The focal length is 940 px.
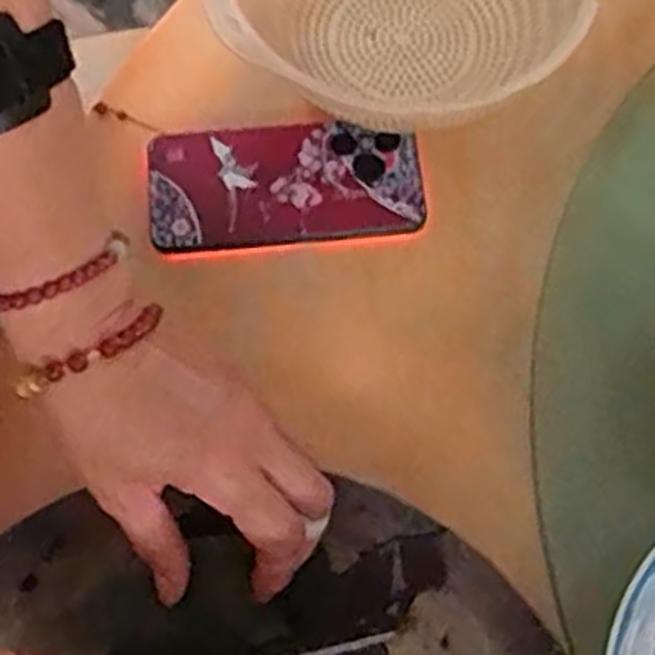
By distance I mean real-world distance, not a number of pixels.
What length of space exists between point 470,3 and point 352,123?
0.13m

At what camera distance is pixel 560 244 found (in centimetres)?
56.2

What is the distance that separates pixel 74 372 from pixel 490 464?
0.801ft

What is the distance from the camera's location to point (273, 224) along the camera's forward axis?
565 millimetres

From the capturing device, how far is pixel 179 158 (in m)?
0.58

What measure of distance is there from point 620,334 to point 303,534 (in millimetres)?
235

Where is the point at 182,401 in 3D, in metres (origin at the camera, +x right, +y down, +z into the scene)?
(-0.059, 0.030, 0.386)

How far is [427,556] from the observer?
458mm

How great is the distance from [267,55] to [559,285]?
0.705 ft

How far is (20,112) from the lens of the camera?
0.34 metres

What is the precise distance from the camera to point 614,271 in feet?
1.81

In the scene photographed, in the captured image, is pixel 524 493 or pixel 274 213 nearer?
pixel 524 493

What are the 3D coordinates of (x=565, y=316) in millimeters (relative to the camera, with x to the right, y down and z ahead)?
(140, -7, 543)

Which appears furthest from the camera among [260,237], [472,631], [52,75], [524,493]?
[260,237]

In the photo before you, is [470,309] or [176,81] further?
[176,81]

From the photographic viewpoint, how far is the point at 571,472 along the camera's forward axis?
50.9 cm

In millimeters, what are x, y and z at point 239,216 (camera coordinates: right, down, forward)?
(-53, -67, 566)

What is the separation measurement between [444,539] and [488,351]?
0.415 feet

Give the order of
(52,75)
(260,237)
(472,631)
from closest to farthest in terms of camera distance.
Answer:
(52,75) → (472,631) → (260,237)

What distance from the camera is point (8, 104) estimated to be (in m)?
0.34

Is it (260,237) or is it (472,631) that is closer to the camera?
(472,631)

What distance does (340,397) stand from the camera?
538 millimetres

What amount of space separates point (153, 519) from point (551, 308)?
266 mm
